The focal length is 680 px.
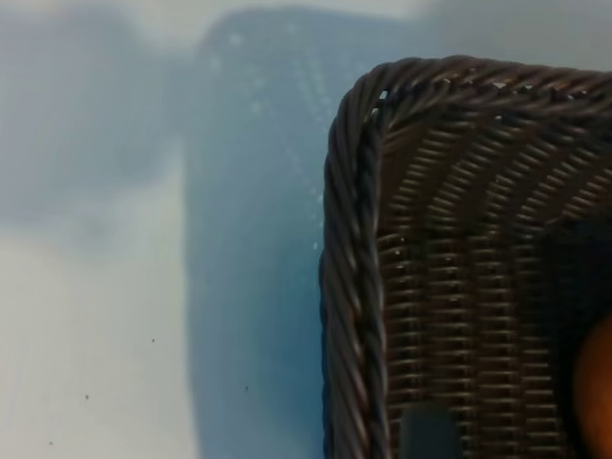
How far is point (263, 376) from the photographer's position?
300 mm

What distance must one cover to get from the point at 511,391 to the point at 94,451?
0.18 metres

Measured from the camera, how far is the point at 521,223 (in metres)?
0.32

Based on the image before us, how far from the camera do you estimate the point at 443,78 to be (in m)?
0.23

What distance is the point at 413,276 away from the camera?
30.7 centimetres

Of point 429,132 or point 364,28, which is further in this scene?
point 364,28

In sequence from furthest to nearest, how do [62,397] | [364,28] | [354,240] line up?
[364,28], [62,397], [354,240]

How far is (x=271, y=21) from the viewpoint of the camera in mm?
330

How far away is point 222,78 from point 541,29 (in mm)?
190

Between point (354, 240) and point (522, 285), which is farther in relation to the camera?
point (522, 285)

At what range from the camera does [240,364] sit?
29.7 cm

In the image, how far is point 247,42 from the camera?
32.4 cm

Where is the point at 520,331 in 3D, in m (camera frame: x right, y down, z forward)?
(0.100, 0.048, 0.318)

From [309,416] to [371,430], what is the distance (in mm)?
95

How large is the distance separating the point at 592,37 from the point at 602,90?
17.0 centimetres

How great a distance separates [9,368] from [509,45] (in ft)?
0.97

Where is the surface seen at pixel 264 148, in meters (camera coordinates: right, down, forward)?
(-0.019, -0.038, 0.318)

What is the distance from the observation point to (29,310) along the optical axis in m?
0.27

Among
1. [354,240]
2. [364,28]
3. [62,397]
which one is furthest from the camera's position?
[364,28]

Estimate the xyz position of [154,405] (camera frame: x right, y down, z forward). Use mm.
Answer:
(-62, 72, 282)

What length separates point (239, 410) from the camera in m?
0.29

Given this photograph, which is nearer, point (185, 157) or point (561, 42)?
point (185, 157)

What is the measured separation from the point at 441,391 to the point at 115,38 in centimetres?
21.2
